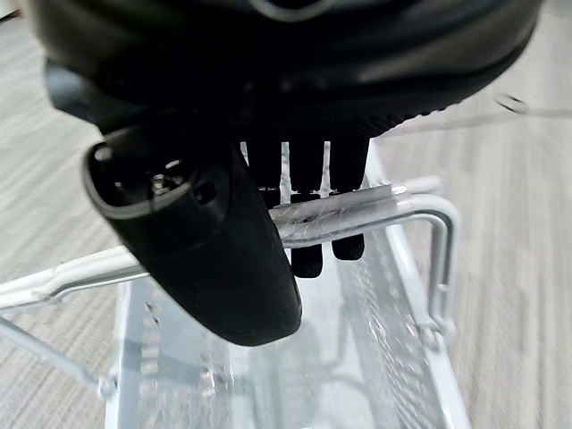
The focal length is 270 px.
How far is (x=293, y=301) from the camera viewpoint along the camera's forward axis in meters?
0.098

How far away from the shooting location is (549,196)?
2.389 ft

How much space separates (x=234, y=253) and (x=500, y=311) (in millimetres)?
722

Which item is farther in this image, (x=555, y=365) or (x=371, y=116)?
(x=555, y=365)

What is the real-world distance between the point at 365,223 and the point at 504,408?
2.053 ft

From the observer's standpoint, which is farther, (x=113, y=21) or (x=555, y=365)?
(x=555, y=365)

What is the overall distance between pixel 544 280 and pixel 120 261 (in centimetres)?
82.6

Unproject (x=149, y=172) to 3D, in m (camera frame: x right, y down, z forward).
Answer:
(-0.031, -0.012, 0.062)

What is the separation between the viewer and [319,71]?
0.053 m

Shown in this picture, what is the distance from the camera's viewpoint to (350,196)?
10.9 centimetres

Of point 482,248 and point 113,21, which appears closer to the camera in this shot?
point 113,21

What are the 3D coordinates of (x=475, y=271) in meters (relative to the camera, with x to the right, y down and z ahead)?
(0.453, 0.116, 0.639)

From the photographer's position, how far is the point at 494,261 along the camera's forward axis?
25.52 inches

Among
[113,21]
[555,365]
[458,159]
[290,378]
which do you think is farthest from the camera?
[458,159]

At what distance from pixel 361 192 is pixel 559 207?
916 mm

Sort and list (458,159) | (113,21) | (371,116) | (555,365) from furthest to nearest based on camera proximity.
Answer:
(458,159) → (555,365) → (371,116) → (113,21)

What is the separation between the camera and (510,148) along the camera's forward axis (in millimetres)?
836

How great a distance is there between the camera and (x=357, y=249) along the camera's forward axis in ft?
0.396

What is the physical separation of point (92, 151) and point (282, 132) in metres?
0.045

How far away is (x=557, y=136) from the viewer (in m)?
0.835

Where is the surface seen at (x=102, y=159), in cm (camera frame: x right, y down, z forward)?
(-4.2, -1.5, 6.2)

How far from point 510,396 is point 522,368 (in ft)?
0.198

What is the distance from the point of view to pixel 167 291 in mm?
75
